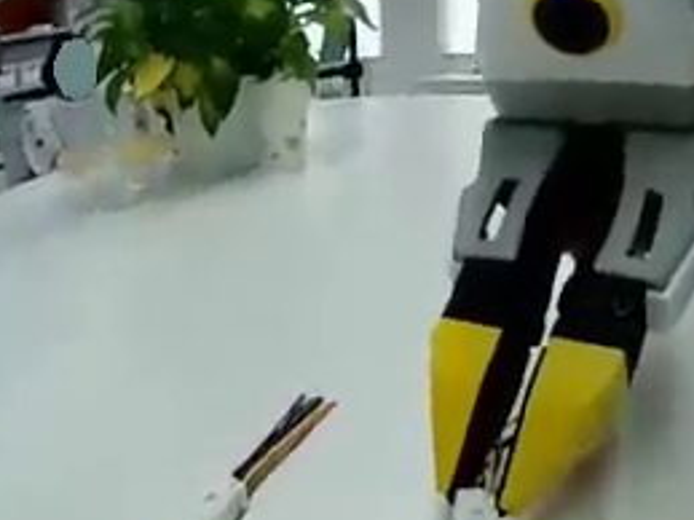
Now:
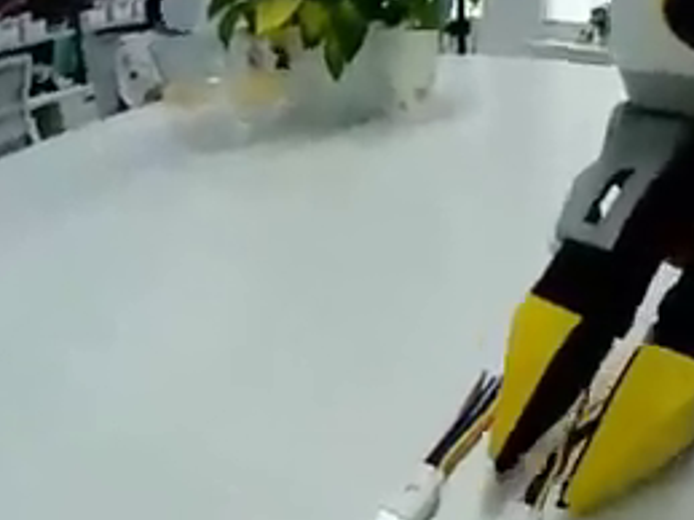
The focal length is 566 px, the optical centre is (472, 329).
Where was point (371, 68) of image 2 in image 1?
[245, 122]
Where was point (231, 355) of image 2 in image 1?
[99, 398]
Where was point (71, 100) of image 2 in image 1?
out of view
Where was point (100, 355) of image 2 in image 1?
out of view
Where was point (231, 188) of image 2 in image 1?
[115, 250]
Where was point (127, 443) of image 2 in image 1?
[12, 478]
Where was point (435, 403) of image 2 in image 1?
[261, 424]
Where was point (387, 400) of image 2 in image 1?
[221, 425]
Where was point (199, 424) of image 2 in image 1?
[69, 458]
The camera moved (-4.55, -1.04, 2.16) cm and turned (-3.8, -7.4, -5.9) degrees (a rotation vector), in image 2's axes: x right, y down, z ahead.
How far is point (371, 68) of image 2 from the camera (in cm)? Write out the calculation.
In image 1: (245, 122)
Lens distortion: too large to triangulate
Depth by eye ≈ 60.9 cm
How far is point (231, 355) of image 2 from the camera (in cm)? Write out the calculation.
In image 1: (99, 398)
Lens distortion: too large to triangulate
Depth by eye ≈ 22.5 cm
